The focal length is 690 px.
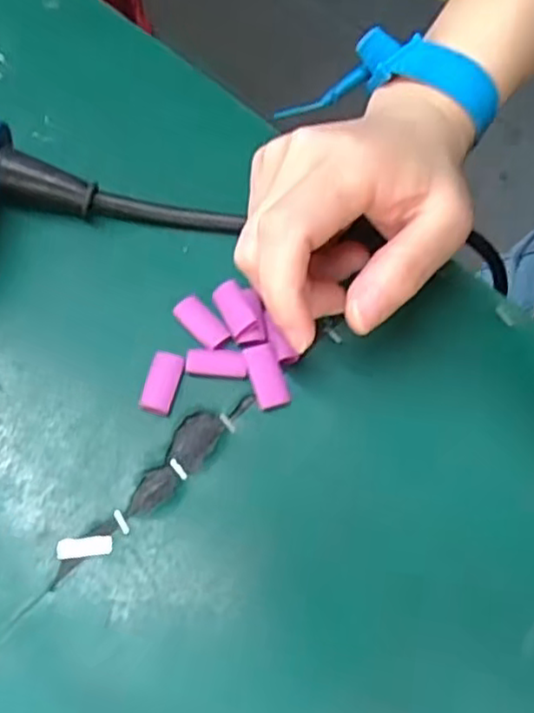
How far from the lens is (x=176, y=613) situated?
0.247m

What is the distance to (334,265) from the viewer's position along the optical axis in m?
0.292

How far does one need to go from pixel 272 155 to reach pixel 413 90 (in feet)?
0.247

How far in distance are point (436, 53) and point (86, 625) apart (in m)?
0.271

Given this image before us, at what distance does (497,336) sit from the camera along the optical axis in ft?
0.994

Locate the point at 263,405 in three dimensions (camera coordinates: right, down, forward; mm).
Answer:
(-1, 20, 279)

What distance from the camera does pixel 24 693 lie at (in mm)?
229

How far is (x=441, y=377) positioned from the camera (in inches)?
11.59

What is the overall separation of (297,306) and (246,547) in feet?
0.299

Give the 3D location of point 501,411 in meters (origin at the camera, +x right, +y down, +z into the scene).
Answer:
(0.098, 0.023, 0.289)

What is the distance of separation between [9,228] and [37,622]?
0.171 m

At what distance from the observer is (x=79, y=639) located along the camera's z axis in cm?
23.9

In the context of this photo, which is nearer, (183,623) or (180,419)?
(183,623)

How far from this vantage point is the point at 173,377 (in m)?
0.280

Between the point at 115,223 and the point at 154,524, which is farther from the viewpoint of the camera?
the point at 115,223

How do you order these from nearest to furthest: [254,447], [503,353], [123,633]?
[123,633], [254,447], [503,353]

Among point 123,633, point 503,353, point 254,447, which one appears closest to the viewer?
point 123,633

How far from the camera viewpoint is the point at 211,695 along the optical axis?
0.783ft

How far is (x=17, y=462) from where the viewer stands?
265 mm

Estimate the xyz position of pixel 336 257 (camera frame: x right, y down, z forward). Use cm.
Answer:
(2.9, -4.1, 29.1)

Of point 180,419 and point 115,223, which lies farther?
point 115,223

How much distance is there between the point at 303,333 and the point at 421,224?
2.36 inches

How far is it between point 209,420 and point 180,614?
74mm
